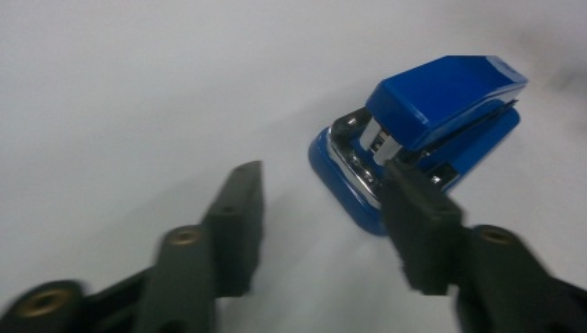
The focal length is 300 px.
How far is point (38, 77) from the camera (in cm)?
13.6
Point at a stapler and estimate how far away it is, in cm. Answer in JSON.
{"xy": [436, 115], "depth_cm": 9.9}
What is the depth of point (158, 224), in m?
0.114
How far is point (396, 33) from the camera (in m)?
0.221
